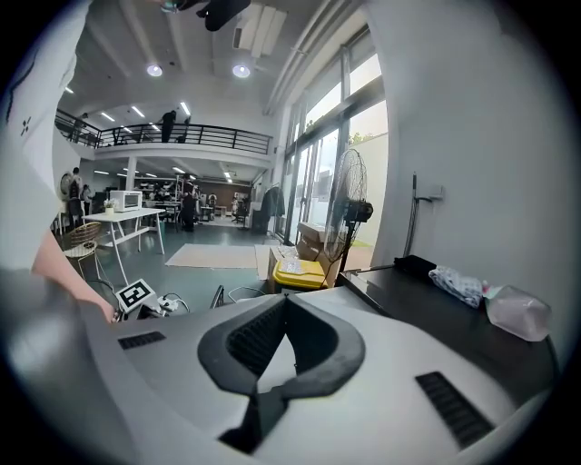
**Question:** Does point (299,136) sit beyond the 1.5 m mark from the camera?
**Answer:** yes

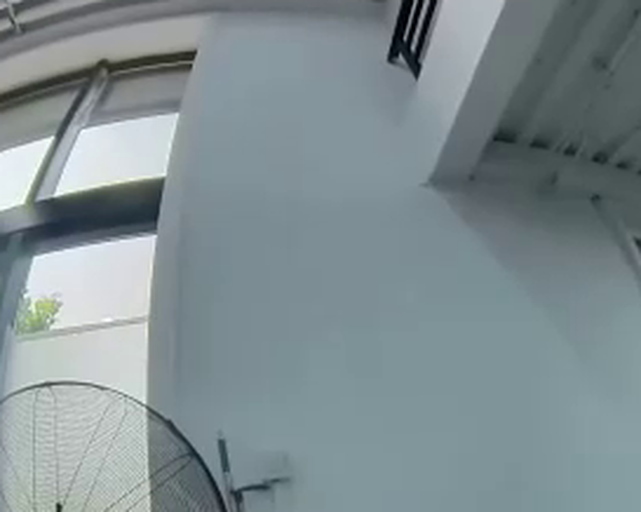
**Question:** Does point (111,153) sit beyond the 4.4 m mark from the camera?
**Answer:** no

